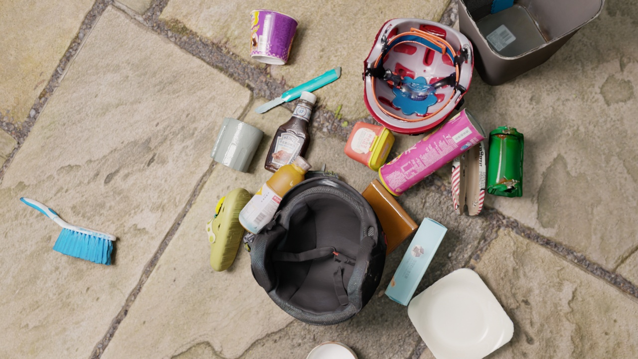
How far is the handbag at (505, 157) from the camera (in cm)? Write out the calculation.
Edge pixels: (506, 125), (504, 196)
Actual span across the view ≈ 13.6 cm
Apparent span = sqrt((506 - 504)^2 + (196 - 125)^2) = 71 px
Focal length ≈ 460 px
Distance = focal length * actual span / apparent span = 460 * 13.6 / 71 = 88.1 cm
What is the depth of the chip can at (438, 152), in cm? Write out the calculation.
Edge pixels: (384, 186), (477, 121)
Actual span across the view ≈ 22.3 cm
Apparent span = sqrt((477 - 384)^2 + (186 - 121)^2) = 113 px
Distance = focal length * actual span / apparent span = 460 * 22.3 / 113 = 90.8 cm
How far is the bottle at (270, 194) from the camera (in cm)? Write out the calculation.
Edge pixels: (304, 159), (244, 228)
Actual span across the view ≈ 19.4 cm
Apparent span = sqrt((304 - 244)^2 + (228 - 159)^2) = 91 px
Distance = focal length * actual span / apparent span = 460 * 19.4 / 91 = 98.1 cm
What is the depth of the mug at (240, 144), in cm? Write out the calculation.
Edge pixels: (245, 122), (227, 166)
Actual span across the view ≈ 10.8 cm
Apparent span = sqrt((245 - 227)^2 + (166 - 122)^2) = 48 px
Distance = focal length * actual span / apparent span = 460 * 10.8 / 48 = 103.5 cm
